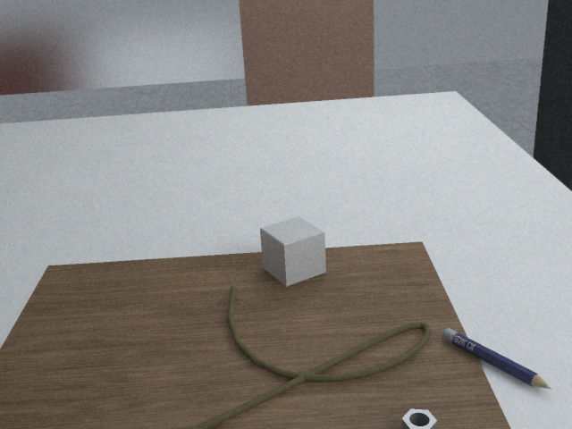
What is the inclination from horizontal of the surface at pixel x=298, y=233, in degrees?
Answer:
1°.
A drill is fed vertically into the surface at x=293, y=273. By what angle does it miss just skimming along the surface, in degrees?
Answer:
0°.
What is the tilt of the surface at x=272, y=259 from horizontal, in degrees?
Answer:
90°.
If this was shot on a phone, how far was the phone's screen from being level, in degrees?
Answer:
65°.
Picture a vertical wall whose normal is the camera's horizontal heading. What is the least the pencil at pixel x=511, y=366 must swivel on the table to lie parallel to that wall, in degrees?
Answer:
51°.
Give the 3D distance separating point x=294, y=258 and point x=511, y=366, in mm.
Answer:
210 millimetres.
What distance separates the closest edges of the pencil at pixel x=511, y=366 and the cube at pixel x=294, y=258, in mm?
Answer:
142 millimetres.
